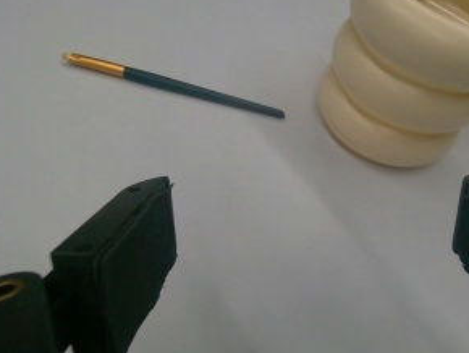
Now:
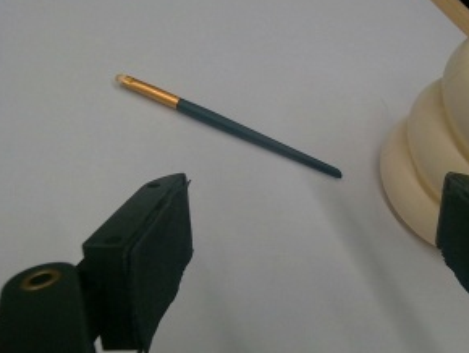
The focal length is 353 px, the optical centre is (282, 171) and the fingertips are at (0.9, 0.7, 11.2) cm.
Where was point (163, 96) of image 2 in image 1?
[110, 66]
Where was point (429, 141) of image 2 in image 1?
[352, 66]
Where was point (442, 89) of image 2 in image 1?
[352, 19]
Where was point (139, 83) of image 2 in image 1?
[86, 58]
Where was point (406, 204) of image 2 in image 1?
[348, 131]
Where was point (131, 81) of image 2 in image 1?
[78, 57]
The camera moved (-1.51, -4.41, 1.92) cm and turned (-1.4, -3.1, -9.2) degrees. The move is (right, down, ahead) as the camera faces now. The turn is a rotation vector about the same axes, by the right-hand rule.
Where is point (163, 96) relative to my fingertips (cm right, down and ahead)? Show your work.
Same point in image 1: (110, 66)
Lens distortion: small
Corrected for the turn = (110, 66) rotated by (1.4, 3.1, 9.2) degrees = (151, 35)
Shift in y = 35 - 96 = -61 px
Pixels from centre = 35 - 171 = -136 px
Depth = (focal length * move down - pixels from centre * move ahead) / shift = (353 * (-4.41) - (-136) * 1.92) / (-61) = (-1556.73 - (-261.12)) / (-61) = -1295.61 / (-61) = 21.2 cm
Right of the camera = (x - centre x) * depth / focal length = (163 - 282) * 21.2 / 353 = -7.1 cm
Down from the camera = (y - centre y) * depth / focal length = (96 - 171) * 21.2 / 353 = -4.5 cm
From the fingertips = (right, down, depth) - fingertips = (-7.1, -4.5, 21.2) - (0.9, 0.7, 11.2) = (-8.0, -5.2, 10.0) cm
Between the fingers? no
